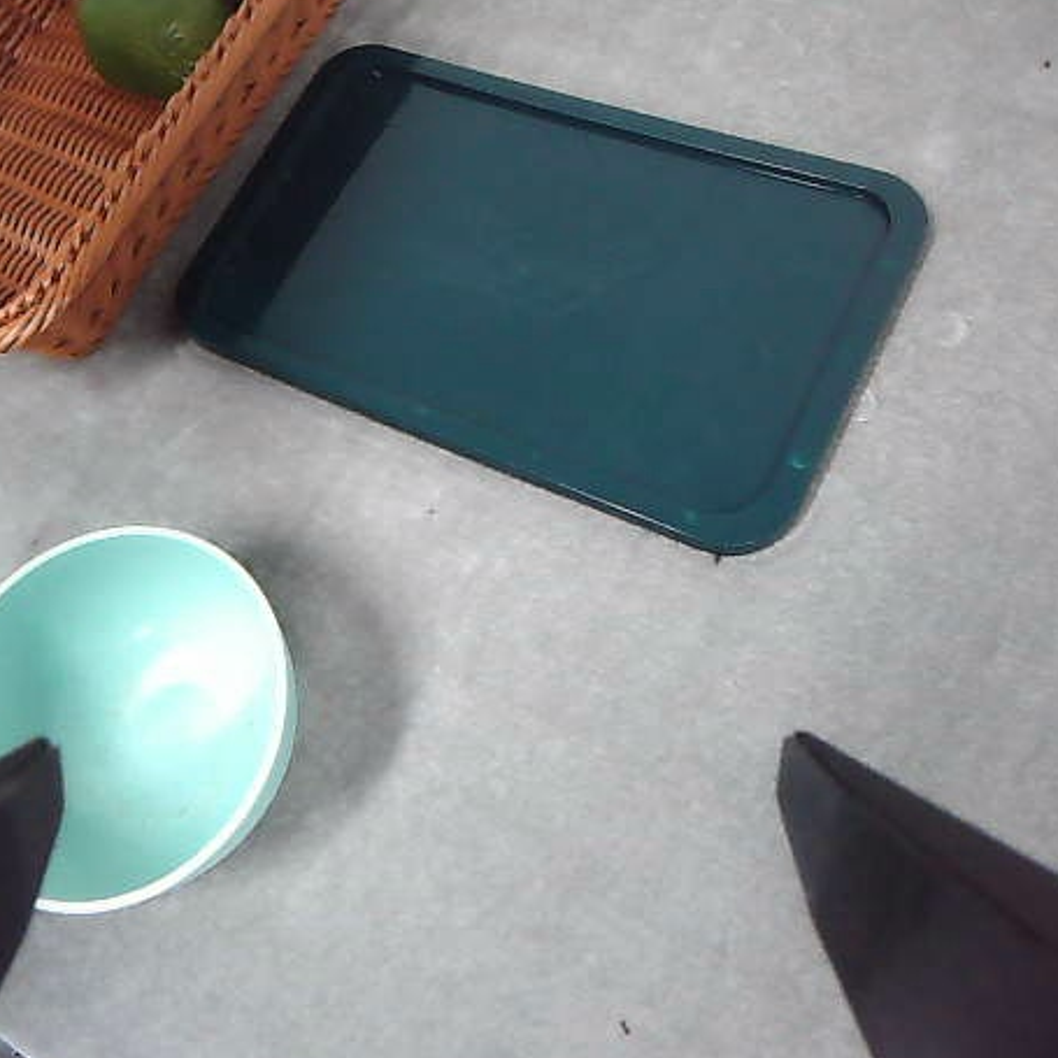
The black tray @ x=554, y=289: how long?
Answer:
around 273mm
